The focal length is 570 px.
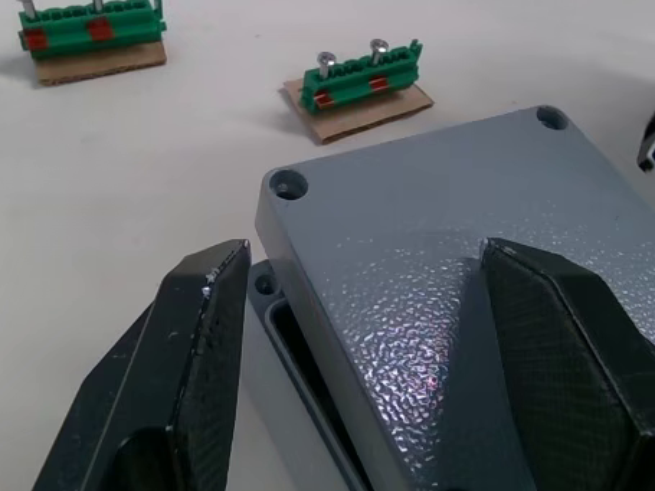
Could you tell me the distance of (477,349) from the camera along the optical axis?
95mm

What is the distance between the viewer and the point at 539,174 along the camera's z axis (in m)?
0.121

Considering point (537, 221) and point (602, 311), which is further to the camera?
point (537, 221)

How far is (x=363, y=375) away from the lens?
0.088 meters

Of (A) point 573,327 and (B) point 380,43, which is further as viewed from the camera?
(B) point 380,43

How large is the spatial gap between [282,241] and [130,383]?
4.5cm

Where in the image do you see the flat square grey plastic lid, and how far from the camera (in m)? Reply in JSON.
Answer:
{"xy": [441, 206], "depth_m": 0.110}

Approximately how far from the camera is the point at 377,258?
100 millimetres

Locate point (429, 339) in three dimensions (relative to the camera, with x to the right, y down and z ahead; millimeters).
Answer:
(17, 15, 94)

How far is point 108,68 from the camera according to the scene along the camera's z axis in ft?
0.625

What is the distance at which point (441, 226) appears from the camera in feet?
0.352

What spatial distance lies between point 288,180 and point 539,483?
64 millimetres

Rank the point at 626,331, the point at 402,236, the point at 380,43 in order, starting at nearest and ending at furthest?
the point at 626,331, the point at 402,236, the point at 380,43

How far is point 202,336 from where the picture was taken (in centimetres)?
6.8

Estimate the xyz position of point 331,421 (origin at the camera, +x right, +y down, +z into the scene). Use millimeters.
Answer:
(1, 33, 110)

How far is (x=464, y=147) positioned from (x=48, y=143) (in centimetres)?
12.8

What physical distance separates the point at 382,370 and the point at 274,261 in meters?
0.032

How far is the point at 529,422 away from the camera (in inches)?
3.22
